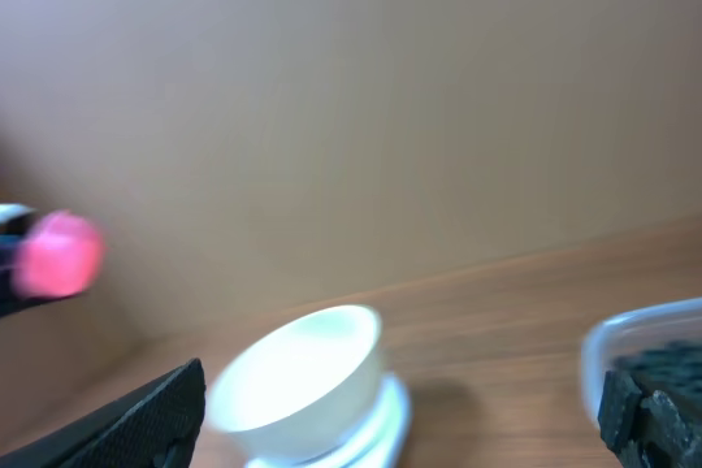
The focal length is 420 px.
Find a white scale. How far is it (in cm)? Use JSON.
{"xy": [369, 450], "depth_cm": 35.2}
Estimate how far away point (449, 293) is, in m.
0.610
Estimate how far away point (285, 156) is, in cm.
68.3
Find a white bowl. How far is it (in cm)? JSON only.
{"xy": [303, 359], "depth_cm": 45.8}
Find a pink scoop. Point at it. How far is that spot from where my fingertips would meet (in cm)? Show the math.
Where the fingertips would meet: at (409, 388), depth ≈ 9.5 cm
Pink scoop: at (60, 247), depth ≈ 34.8 cm
Forward = object depth - fingertip depth = 34.8 - 9.5 = 25.3 cm
Right of the fingertips ≈ -29.2 cm
Down from the fingertips ≈ -2.3 cm
Distance = sqrt(forward^2 + right^2 + down^2) = sqrt(25.3^2 + (-29.2)^2 + (-2.3)^2) = 38.7 cm
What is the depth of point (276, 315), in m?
0.795
